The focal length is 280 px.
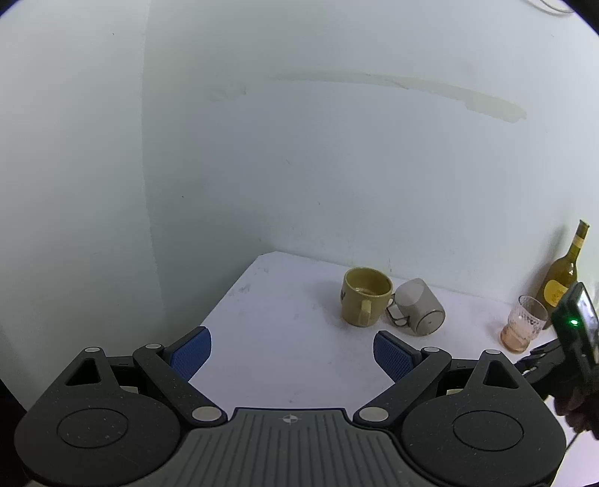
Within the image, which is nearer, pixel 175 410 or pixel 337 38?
pixel 175 410

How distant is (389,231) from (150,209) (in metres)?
0.585

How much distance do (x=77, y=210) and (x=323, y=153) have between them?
0.511 m

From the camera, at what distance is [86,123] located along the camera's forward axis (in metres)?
0.397

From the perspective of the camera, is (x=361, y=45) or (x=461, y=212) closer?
(x=361, y=45)

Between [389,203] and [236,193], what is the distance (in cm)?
32.1

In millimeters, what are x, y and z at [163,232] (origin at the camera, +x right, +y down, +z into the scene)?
(-339, -89, 693)

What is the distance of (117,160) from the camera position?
0.517 meters

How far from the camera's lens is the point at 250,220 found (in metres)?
0.622

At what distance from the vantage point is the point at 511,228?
1.614ft

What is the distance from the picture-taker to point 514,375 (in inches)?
2.64

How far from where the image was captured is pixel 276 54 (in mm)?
434

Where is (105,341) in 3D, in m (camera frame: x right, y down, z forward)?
(-0.470, 0.191, 0.583)

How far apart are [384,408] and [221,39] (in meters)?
0.641

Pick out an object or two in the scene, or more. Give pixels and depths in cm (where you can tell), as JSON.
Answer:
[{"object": "wine bottle", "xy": [565, 274]}, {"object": "wall", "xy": [300, 169], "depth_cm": 54.3}]

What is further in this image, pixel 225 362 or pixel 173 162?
pixel 173 162

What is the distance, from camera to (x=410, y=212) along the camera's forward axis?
0.533 m

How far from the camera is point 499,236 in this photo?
509 mm
